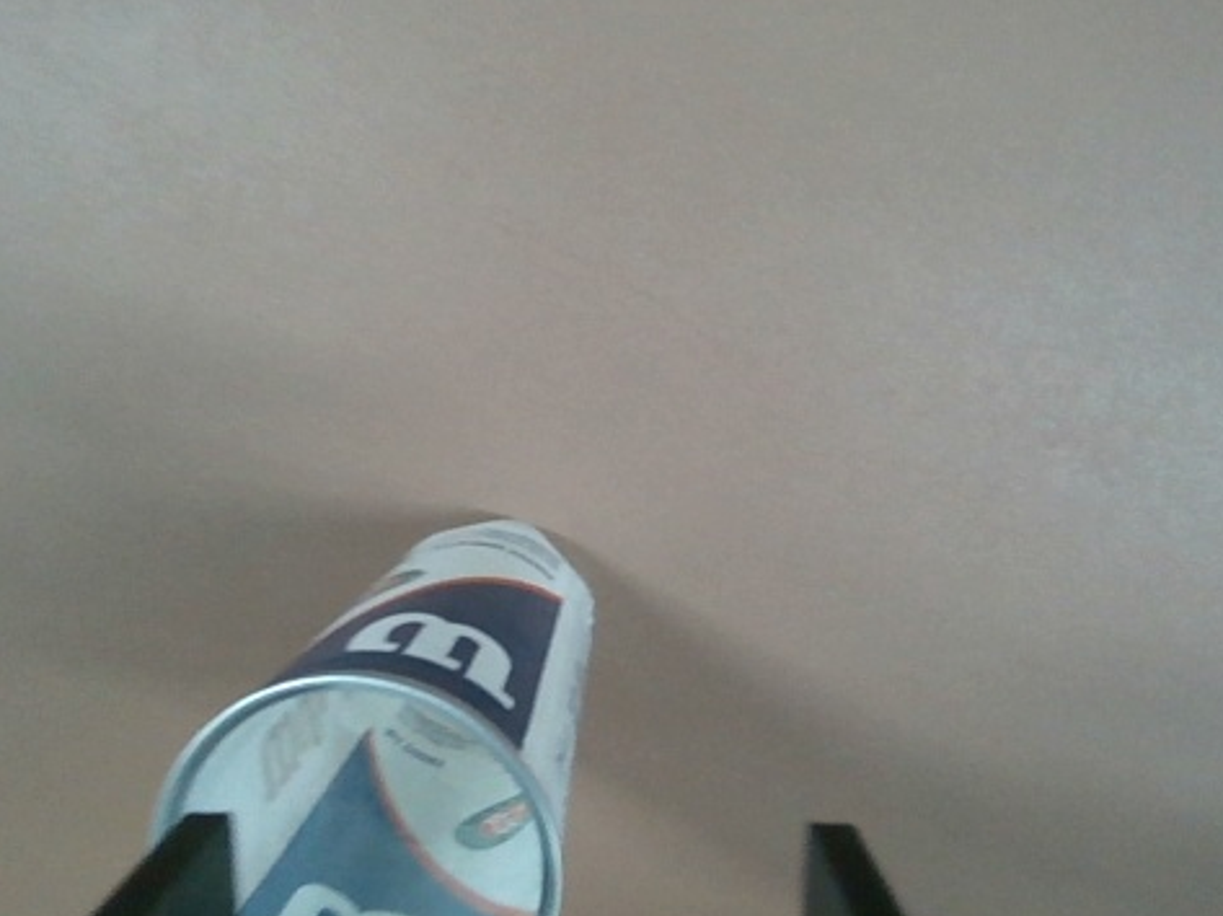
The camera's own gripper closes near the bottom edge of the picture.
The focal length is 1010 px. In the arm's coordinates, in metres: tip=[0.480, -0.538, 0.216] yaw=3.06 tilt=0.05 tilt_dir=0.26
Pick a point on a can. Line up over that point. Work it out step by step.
Can: at (464, 705)
Where the gripper would land: (538, 809)
Error right in the picture ≈ -0.015 m
Error up in the picture ≈ 0.020 m
Picture right, in the arm's axes = (cos(yaw), sin(yaw)) = (cos(3.06), sin(3.06)) = (-0.997, 0.082)
Picture up, in the arm's axes = (-sin(yaw), cos(yaw)) = (-0.082, -0.997)
Move = error right * picture right + error up * picture up = -0.015 * (-0.997, 0.082) + 0.020 * (-0.082, -0.997) = (0.013, -0.021) m
Target = tip + move = (0.480, -0.538) + (0.013, -0.021) = (0.493, -0.559) m
Distance to move = sqrt(0.013^2 + (-0.021)^2) = 0.025 m
Lined up already (within 0.02 m)? 0.025 >= 0.02, so no
